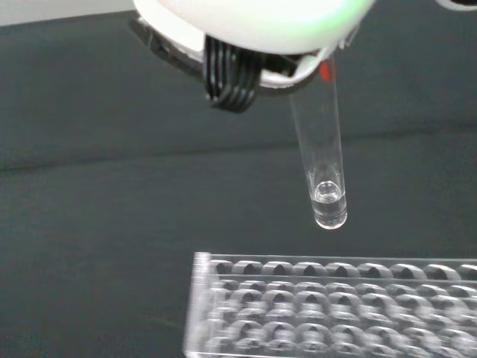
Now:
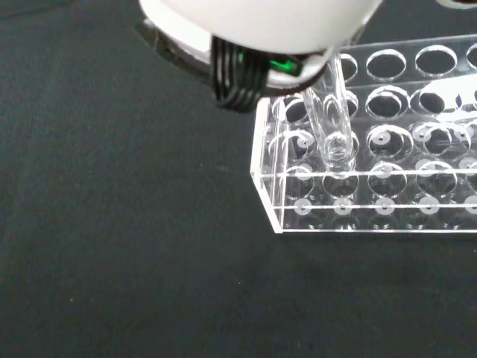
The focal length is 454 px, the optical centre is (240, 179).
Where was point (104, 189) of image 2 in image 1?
[79, 344]
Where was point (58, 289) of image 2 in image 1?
out of view
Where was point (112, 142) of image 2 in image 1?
[88, 302]
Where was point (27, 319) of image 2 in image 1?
out of view
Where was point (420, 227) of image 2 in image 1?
out of view
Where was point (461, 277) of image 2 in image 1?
out of view
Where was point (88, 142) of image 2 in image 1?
[68, 301]
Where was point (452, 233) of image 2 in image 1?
out of view
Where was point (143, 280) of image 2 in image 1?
out of view
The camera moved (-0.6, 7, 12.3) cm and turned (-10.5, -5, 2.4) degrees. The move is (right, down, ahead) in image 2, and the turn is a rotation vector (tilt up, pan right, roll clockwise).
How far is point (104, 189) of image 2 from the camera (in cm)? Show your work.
Same point in image 1: (79, 344)
Lens distortion: small
With the camera's turn undone = (79, 344) rotated by (10.5, 5, -2.4) degrees = (134, 257)
Parallax in y = 257 - 189 = 68 px
Pixels from centre = 257 - 179 = 78 px
Depth = (focal length * move down - pixels from centre * move ahead) / parallax = (454 * 7 - 78 * 12.3) / 68 = (3178 - 959.4) / 68 = 2218.6 / 68 = 32.6 cm
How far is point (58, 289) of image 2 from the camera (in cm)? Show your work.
Same point in image 1: out of view, so can't triangulate
Estimated depth: about 30.4 cm
